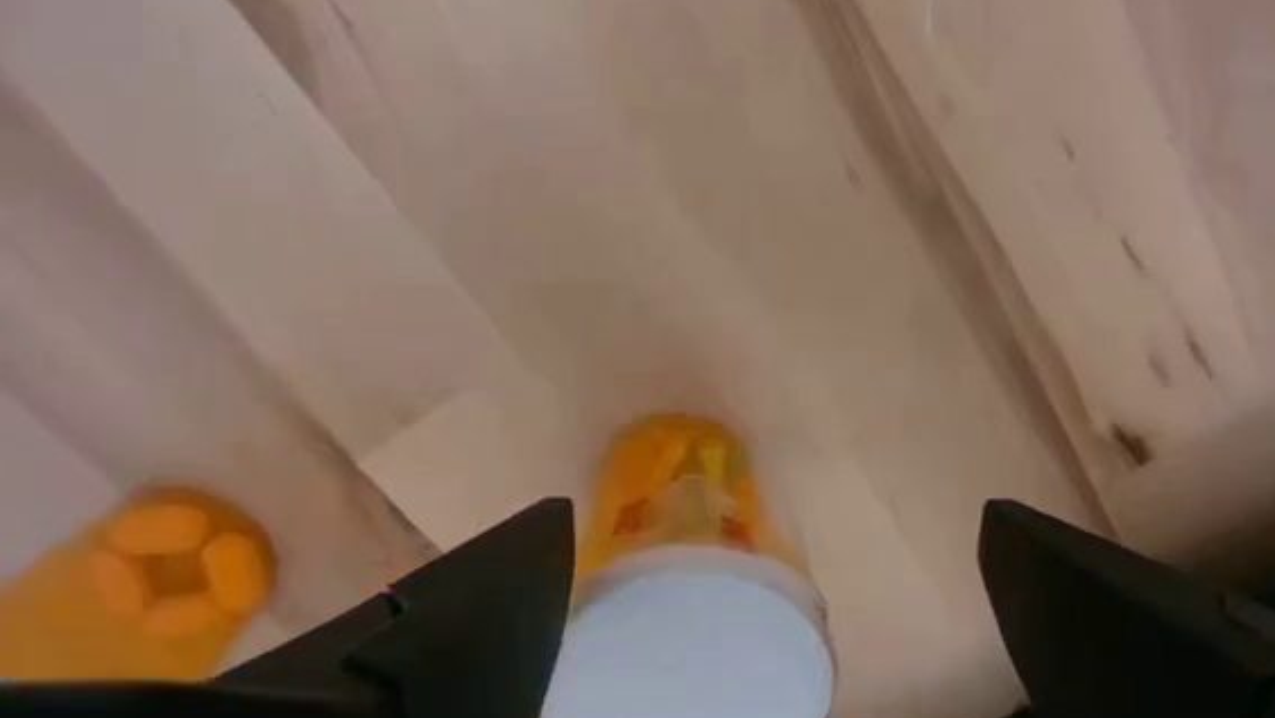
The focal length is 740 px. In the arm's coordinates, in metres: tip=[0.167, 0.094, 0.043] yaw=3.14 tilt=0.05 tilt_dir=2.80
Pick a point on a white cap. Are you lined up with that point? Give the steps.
White cap: at (682, 612)
Where the gripper would land: (747, 377)
Error right in the picture ≈ -0.015 m
Error up in the picture ≈ -0.008 m
Picture right, in the arm's axes = (cos(yaw), sin(yaw)) = (cos(3.14), sin(3.14)) = (-1.000, 0.002)
Picture up, in the arm's axes = (-sin(yaw), cos(yaw)) = (-0.002, -1.000)
Move = error right × picture right + error up × picture up = -0.015 × (-1.000, 0.002) + (-0.008) × (-0.002, -1.000) = (0.015, 0.008) m
Goal = tip + move = (0.167, 0.094) + (0.015, 0.008) = (0.182, 0.102) m
Distance to move = √(0.015² + 0.008²) = 0.017 m
Lined up (within 0.02 m)? 0.017 < 0.02, so yes
